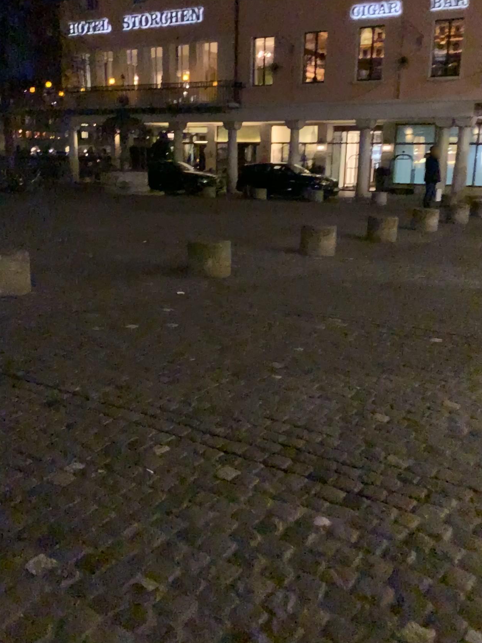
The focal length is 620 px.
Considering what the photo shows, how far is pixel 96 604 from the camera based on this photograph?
5.96ft

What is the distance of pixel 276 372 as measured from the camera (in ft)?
12.5

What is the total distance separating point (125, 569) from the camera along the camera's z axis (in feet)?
6.44

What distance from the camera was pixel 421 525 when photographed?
7.24 feet

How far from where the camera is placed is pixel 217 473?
2550 mm

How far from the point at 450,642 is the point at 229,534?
0.77 meters

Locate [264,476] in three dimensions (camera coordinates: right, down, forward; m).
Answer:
(0.10, 0.63, 2.53)

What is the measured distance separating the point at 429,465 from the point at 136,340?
2.41 meters

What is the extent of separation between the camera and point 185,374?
3717 mm

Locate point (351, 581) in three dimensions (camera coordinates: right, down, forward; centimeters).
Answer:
(34, 80, 192)

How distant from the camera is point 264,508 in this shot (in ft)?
7.56

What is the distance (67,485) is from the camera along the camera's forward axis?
8.06 ft

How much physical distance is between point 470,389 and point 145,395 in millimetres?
1840

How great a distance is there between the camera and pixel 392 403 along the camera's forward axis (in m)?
3.31

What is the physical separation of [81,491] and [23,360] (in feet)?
5.95

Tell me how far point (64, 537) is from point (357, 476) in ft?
3.81

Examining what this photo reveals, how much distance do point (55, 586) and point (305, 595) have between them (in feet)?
2.46

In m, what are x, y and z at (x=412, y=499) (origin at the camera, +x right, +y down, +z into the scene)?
(0.66, 0.68, 2.38)
